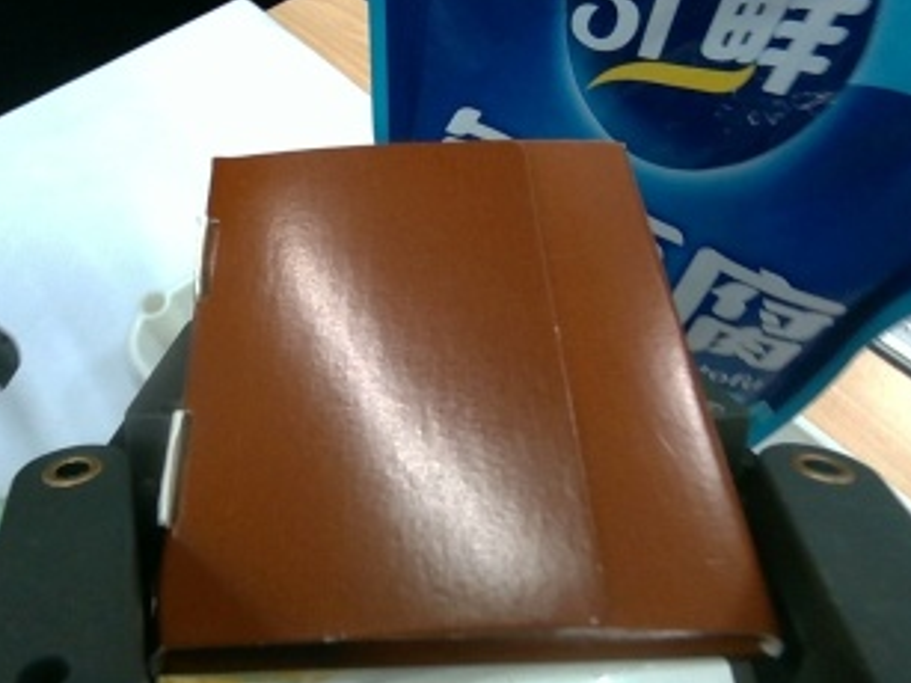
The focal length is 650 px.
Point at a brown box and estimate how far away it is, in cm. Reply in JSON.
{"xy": [458, 497], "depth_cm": 6.8}
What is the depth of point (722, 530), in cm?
6.6
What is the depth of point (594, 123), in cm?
16.8
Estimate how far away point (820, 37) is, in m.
0.128
